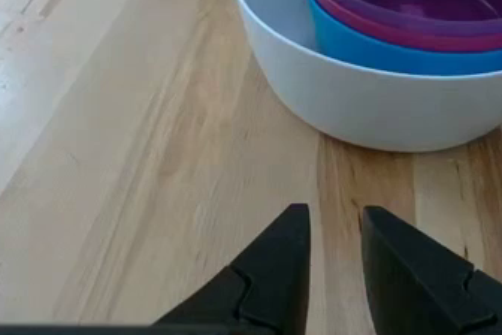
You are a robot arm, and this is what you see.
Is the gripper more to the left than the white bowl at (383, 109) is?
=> yes
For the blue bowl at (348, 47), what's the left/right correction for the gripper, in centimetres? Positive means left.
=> -1.2
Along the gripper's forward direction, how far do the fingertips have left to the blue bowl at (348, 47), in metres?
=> 0.109
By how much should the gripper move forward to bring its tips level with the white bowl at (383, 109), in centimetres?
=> 8.7
